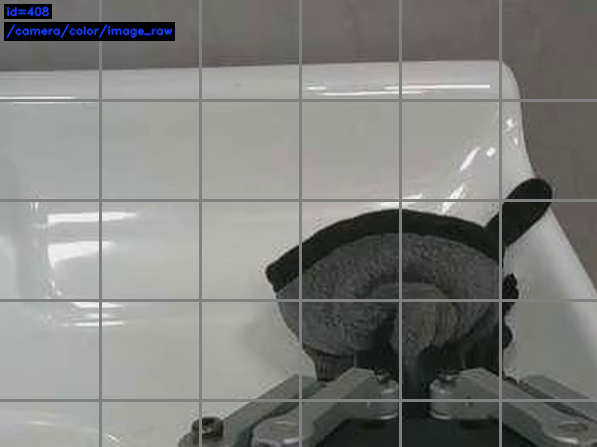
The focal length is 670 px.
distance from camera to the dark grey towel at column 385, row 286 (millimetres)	192
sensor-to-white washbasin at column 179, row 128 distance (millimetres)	286
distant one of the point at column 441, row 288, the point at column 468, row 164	point at column 468, row 164
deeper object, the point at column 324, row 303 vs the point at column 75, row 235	point at column 75, row 235
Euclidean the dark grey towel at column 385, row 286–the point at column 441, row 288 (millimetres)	17
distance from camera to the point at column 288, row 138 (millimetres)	289
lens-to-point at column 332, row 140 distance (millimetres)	289
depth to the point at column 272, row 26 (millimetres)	294
